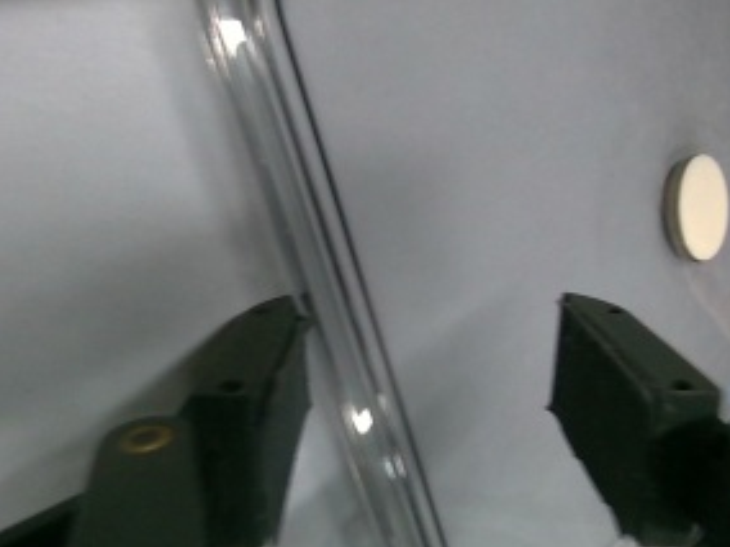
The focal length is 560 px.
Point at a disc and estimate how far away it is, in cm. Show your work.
Location: (697, 209)
Edge pixels: (696, 155), (696, 260)
Apparent size = 260 - 155 = 105 px
Real size ≈ 3.5 cm
Distance = focal length · real size / apparent size = 560 · 3.5 / 105 = 18.7 cm
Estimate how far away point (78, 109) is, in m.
0.081
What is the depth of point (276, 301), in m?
0.099
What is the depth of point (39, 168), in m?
0.079
